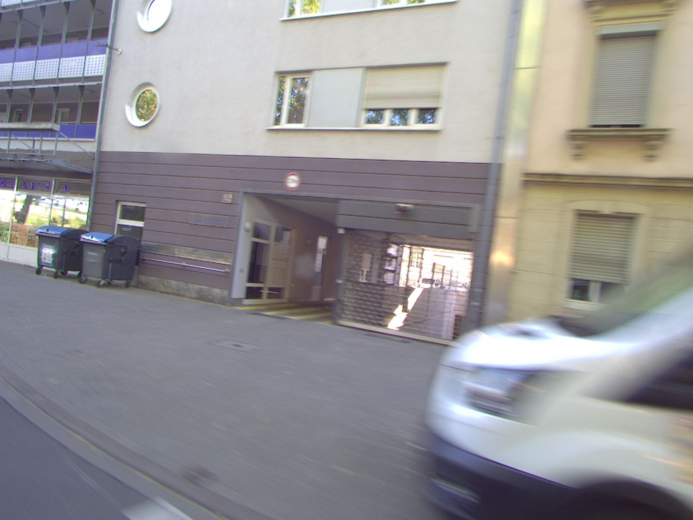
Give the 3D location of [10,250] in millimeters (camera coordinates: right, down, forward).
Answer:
(-11823, -302, 15286)

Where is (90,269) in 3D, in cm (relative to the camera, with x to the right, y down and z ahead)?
(-702, 26, 1185)

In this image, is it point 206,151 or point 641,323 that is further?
point 206,151

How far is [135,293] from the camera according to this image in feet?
38.4

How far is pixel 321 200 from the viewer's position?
35.3 feet

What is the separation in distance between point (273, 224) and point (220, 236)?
1900mm

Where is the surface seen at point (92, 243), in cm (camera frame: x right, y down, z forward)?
(-681, -41, 1165)

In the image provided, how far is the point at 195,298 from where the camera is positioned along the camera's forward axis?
11718 mm

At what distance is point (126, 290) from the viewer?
1216 centimetres

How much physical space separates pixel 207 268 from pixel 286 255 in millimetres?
2835

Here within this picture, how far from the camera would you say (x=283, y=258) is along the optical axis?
13.7 metres

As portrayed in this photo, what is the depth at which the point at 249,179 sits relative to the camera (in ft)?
37.1

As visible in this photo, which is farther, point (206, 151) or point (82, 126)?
point (82, 126)

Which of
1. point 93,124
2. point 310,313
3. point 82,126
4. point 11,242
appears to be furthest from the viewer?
point 82,126

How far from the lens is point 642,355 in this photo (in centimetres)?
182

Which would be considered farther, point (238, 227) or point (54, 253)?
point (54, 253)

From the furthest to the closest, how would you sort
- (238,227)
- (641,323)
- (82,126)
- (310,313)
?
(82,126)
(310,313)
(238,227)
(641,323)

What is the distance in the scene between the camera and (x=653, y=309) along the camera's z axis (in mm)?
2244

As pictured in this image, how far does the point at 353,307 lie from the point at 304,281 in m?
4.24

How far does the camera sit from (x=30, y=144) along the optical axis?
49.2 ft

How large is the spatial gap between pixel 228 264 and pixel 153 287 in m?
2.69

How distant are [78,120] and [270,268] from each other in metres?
8.01

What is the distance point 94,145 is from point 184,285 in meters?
5.66
